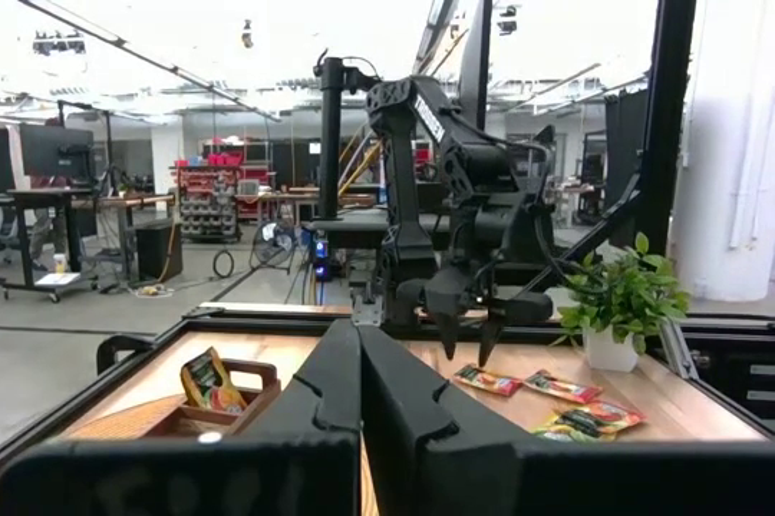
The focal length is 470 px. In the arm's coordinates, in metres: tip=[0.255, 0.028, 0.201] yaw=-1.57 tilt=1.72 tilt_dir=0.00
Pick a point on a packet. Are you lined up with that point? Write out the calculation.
Packet: at (211, 393)
Spot straight below the gripper: below the image
Offset right in the image ≈ -0.132 m
Offset up in the image ≈ 0.356 m
Image right, in the arm's axes = (cos(yaw), sin(yaw)) = (cos(-1.57), sin(-1.57)) = (0.001, -1.000)
Image up, in the arm's axes = (-sin(yaw), cos(yaw)) = (1.000, 0.001)
Move = offset right × image right + offset up × image up = -0.132 × (0.001, -1.000) + 0.356 × (1.000, 0.001) = (0.356, 0.132) m
Target = tip + move = (0.255, 0.028) + (0.356, 0.132) = (0.611, 0.160) m
Distance to move = √(0.356² + 0.132²) = 0.380 m
Lined up (within 0.02 m)? 0.380 ≥ 0.02, so no
